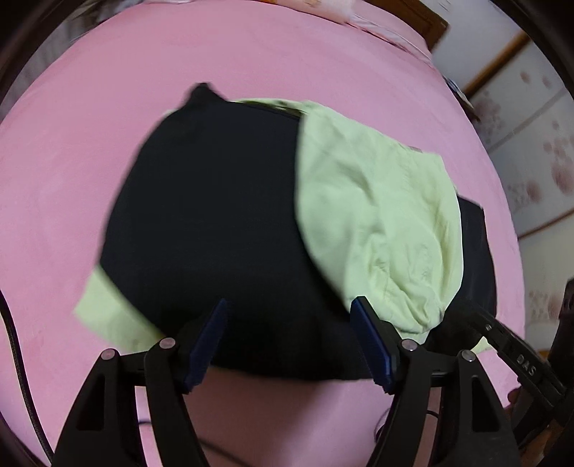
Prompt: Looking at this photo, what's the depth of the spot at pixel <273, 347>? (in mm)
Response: 173 mm, roughly.

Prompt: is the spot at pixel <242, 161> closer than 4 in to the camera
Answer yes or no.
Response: No.

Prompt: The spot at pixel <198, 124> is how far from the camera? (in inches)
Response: Estimated at 8.2 in.

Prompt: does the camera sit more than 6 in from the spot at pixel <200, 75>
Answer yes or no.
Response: Yes.

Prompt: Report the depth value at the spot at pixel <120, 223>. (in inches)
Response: Maybe 6.4 in.

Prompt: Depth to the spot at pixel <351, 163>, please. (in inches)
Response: Depth: 8.6 in.

